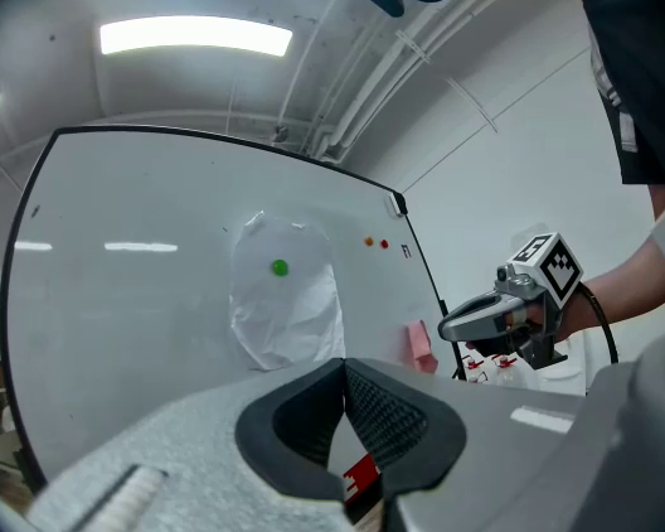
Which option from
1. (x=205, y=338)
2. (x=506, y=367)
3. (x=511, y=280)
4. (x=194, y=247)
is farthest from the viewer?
(x=506, y=367)

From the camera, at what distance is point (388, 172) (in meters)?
2.009

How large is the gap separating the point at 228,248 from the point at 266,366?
0.218m

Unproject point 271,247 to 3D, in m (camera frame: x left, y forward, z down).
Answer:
(0.125, 0.380, -0.037)

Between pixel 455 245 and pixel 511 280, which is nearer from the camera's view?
pixel 511 280

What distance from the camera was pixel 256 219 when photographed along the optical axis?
0.378 metres

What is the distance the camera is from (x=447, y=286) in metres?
1.551

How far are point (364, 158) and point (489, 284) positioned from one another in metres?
2.062

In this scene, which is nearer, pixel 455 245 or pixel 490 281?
pixel 490 281

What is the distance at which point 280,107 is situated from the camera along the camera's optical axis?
6.213 ft

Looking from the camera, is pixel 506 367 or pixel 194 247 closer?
pixel 194 247

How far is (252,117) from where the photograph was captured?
1.859 m

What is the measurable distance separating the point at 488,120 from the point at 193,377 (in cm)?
217.2

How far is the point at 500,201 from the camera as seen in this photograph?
44.12 inches

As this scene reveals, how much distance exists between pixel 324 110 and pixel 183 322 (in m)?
2.692

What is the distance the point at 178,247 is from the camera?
277 mm

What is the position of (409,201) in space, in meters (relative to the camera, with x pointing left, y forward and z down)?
(-0.798, 1.822, -0.678)

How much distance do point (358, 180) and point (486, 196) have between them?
124.8 centimetres

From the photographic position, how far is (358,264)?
53.3 centimetres

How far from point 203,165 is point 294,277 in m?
0.323

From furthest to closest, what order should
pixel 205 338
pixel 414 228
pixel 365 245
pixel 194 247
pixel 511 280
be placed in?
pixel 414 228, pixel 365 245, pixel 194 247, pixel 205 338, pixel 511 280

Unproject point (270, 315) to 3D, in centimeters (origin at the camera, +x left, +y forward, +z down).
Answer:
(11.2, 32.9, 8.9)

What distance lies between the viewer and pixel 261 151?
46.4cm
